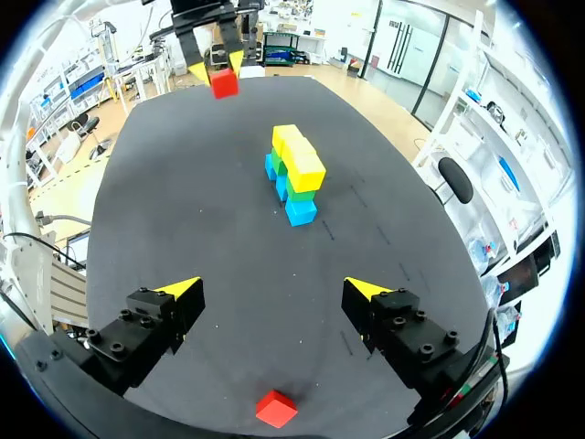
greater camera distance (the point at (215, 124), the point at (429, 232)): The point at (215, 124)
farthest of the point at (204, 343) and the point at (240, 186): The point at (240, 186)
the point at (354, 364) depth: 16.1 cm
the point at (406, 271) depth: 23.2 cm
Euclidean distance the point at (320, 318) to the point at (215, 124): 40.8 cm
